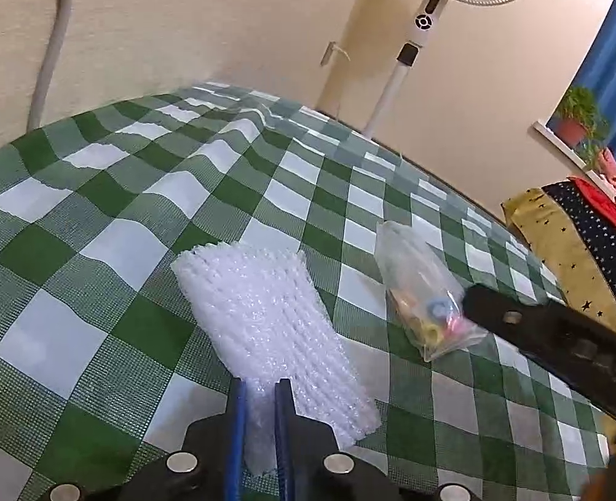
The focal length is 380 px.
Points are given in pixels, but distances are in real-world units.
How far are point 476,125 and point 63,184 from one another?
1406mm

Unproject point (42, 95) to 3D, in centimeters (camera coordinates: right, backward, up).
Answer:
(-15.6, -17.6, 10.2)

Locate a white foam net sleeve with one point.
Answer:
(271, 324)

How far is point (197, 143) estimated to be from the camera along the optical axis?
0.251 metres

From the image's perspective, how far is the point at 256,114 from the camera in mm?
330

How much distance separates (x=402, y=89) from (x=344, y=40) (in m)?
0.267

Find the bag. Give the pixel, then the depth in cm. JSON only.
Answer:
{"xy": [420, 287], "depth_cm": 20.6}

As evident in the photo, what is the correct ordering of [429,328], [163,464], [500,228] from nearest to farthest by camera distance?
[163,464] → [429,328] → [500,228]

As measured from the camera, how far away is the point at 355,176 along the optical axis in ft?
1.106

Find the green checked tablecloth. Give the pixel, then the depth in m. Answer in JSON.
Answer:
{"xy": [27, 287], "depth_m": 0.114}

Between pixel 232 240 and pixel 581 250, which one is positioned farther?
pixel 581 250

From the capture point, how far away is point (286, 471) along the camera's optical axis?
0.244 feet

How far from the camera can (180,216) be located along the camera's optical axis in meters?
0.188

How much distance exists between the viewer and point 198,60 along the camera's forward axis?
1.181 feet

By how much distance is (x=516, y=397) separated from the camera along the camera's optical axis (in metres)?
0.201

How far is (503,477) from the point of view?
0.152 m

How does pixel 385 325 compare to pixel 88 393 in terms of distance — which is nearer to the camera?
pixel 88 393

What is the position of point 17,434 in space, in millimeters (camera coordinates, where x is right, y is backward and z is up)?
(-89, -81, -55)

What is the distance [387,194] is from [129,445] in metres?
0.294

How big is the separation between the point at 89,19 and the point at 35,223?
14.5cm
